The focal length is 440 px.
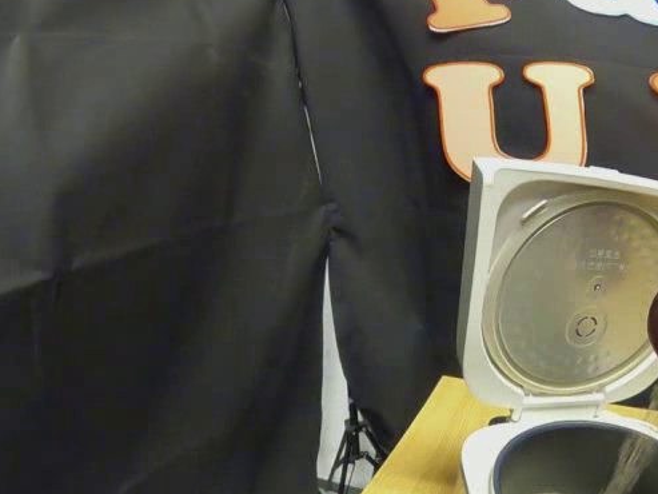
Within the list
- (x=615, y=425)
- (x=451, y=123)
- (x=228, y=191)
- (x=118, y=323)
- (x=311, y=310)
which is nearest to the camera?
(x=615, y=425)

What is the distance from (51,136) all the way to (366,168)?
67.6cm

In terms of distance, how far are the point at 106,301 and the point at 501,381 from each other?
486 mm

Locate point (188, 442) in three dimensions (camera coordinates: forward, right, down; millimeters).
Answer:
(632, -243, 375)

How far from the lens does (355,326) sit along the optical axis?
1037 mm

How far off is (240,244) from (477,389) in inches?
21.06

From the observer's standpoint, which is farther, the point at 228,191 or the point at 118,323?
the point at 228,191

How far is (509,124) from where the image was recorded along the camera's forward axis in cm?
76.5

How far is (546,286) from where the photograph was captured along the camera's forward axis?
12.79 inches

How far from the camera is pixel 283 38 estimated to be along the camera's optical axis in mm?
916

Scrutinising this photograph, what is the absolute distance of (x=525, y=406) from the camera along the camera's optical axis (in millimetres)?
351

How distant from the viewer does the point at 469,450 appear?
31.6 cm

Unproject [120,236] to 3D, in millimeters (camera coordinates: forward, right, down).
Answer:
(534, -280, -27)

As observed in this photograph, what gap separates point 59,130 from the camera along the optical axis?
0.449m

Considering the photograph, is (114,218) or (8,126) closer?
(8,126)

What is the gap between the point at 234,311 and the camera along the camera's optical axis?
74.9cm

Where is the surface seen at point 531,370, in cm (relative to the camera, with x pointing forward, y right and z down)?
(34.9, 19.1, 11.9)

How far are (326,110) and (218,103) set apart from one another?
0.327 m

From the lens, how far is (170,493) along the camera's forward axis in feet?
1.894

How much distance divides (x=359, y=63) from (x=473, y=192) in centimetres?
76.1

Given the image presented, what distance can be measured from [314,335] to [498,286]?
2.511 ft

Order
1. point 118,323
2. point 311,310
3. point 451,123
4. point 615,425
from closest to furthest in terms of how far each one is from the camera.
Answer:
1. point 615,425
2. point 118,323
3. point 451,123
4. point 311,310

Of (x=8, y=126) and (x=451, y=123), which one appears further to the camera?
(x=451, y=123)
